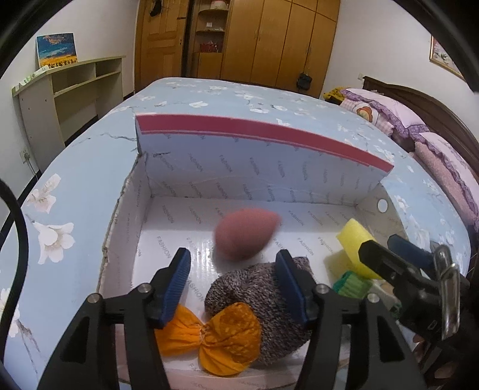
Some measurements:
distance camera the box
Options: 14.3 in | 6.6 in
6.6 in

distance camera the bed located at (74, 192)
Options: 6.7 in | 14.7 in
6.7 in

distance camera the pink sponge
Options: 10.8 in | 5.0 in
5.0 in

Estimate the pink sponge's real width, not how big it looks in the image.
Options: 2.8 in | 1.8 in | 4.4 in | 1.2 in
1.8 in

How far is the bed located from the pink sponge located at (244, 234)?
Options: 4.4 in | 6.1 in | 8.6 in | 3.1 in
8.6 in

